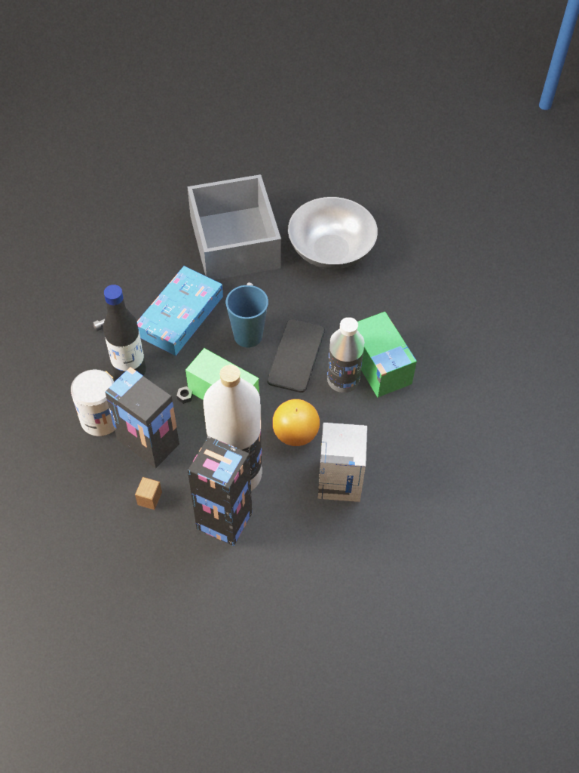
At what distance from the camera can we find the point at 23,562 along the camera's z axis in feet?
5.416

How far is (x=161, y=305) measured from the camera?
1896 millimetres

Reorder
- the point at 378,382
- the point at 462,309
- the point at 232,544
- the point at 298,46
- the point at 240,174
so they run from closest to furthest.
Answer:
the point at 232,544 < the point at 378,382 < the point at 462,309 < the point at 240,174 < the point at 298,46

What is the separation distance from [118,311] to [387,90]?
0.966 meters

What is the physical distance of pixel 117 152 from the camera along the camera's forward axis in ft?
7.134

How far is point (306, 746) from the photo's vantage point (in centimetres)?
149.4

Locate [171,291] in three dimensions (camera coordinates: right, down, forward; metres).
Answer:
(-0.226, -0.181, 1.914)

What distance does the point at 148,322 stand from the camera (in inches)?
73.75

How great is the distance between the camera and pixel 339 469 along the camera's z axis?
1.628 meters

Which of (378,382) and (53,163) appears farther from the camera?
(53,163)

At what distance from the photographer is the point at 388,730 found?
1509mm

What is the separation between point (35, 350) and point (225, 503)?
0.566 m

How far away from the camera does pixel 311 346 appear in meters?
1.886

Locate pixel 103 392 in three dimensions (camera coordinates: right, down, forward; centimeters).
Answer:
(-31.7, 1.1, 170.3)

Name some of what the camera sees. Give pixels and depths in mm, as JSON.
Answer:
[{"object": "block", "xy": [148, 493], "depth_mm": 1677}, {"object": "bottle", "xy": [345, 357], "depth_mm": 1746}]

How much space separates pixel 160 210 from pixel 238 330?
0.394m

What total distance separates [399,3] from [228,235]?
0.862 metres

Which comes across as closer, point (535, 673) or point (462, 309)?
point (535, 673)
